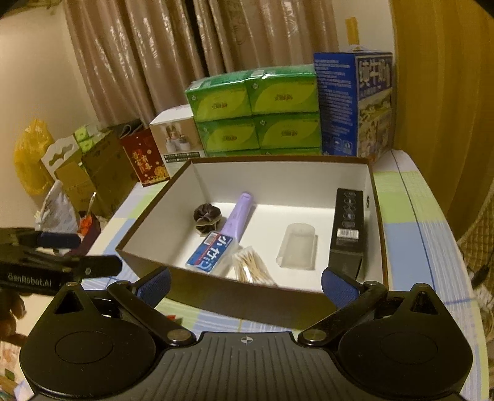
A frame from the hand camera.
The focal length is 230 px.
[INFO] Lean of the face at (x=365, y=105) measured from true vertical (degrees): 1
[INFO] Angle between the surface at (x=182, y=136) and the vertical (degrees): 0
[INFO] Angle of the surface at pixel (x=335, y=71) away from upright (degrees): 1
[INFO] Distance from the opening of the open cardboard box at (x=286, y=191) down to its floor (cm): 11.4
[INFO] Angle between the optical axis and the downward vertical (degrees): 51
